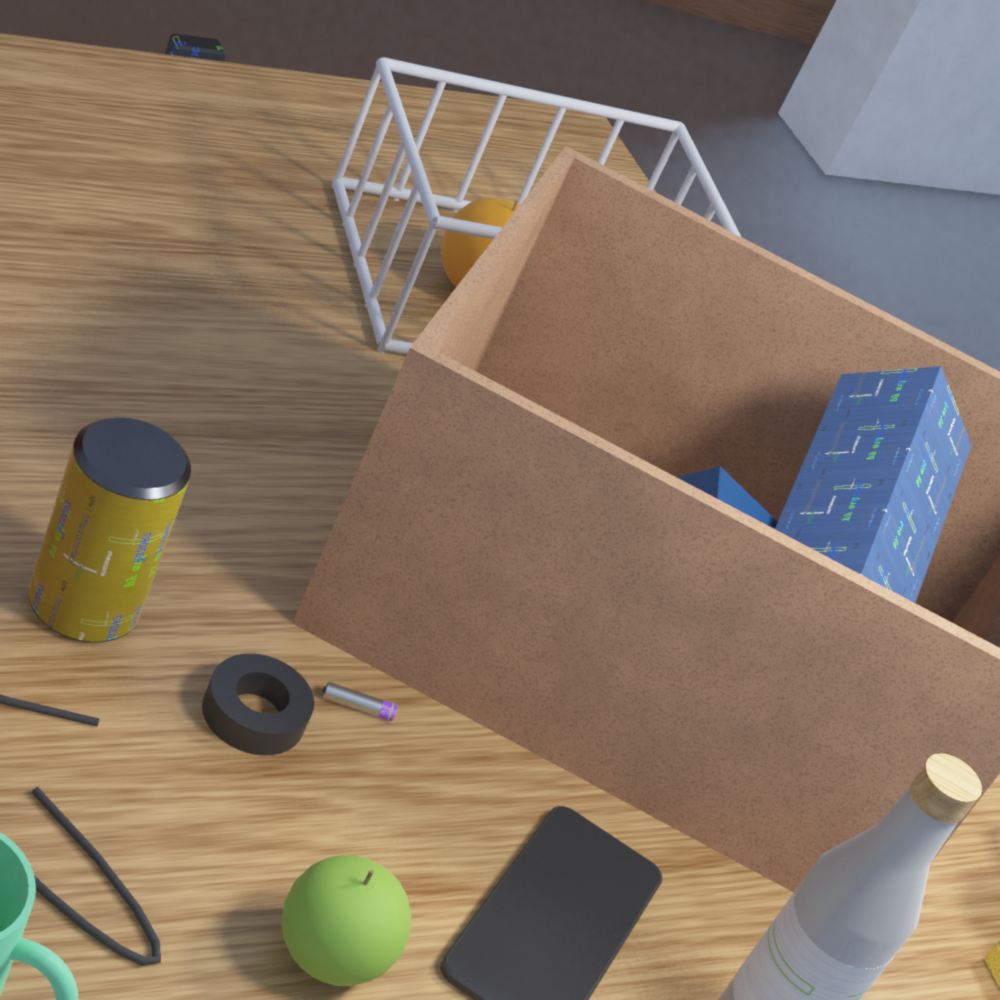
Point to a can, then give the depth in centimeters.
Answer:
(108,529), 112.8 centimeters

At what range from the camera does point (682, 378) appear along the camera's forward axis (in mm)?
1425

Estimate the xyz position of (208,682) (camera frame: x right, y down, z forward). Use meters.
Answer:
(-0.170, 0.106, 1.199)

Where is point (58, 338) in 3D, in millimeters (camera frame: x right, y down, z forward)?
(-297, -108, 1386)

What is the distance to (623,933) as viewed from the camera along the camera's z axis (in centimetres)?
116.0

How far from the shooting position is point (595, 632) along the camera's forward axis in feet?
3.91

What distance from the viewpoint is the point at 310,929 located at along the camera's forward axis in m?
1.04

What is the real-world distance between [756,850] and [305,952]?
32.1cm

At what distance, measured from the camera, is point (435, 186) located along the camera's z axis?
171.6 cm

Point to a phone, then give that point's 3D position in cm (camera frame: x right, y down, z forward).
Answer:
(554, 915), at (3.0, 23.2, 115.1)

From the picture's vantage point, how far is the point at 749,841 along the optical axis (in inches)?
48.68

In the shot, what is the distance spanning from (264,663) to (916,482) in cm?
40.4

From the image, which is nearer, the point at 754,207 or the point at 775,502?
the point at 775,502

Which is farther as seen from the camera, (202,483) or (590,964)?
(202,483)

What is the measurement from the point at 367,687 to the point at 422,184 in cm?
40.4

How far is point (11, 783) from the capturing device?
1093 mm

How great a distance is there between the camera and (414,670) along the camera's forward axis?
49.23 inches

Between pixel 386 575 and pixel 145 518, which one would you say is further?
pixel 386 575

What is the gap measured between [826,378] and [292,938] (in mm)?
563
